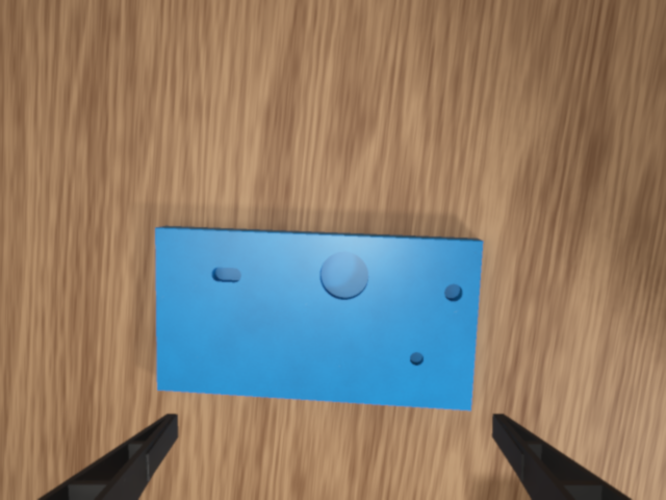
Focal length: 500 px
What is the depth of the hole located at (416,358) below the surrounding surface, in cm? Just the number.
0.6
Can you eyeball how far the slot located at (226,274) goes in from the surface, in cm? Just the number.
0.8
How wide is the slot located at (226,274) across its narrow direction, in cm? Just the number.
0.8
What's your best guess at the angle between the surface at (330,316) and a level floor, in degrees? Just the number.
0
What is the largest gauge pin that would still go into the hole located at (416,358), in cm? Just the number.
0.8
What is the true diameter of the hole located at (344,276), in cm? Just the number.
2.7
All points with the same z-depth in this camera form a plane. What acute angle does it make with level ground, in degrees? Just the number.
8
